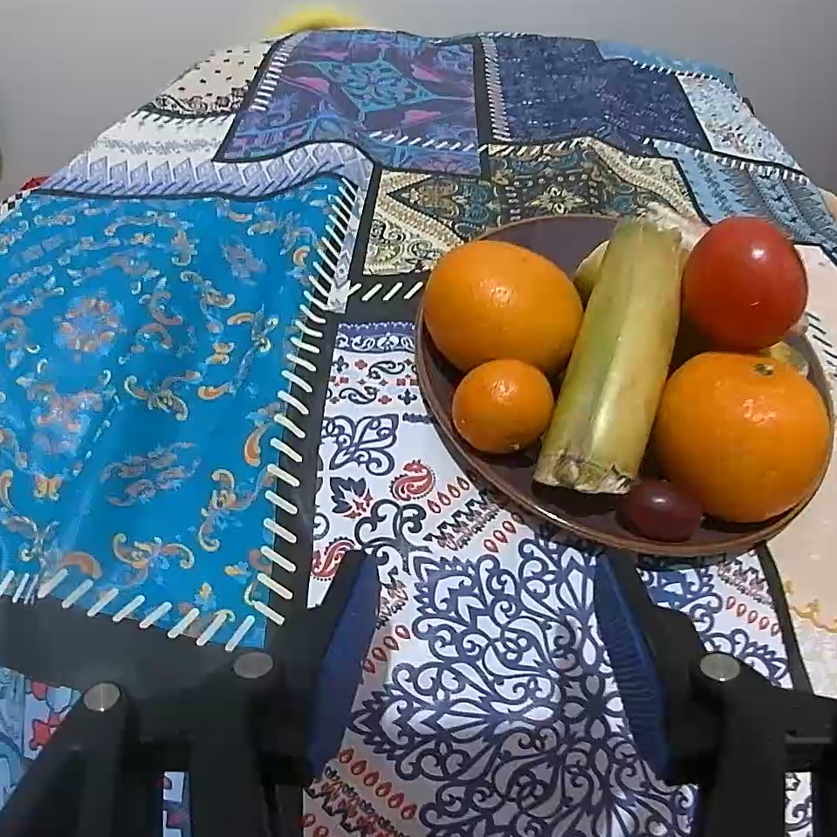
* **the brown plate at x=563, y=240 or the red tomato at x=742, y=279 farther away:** the brown plate
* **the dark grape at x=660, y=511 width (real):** 0.02 m
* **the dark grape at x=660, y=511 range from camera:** 0.17 m
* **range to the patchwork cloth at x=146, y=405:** 0.18 m
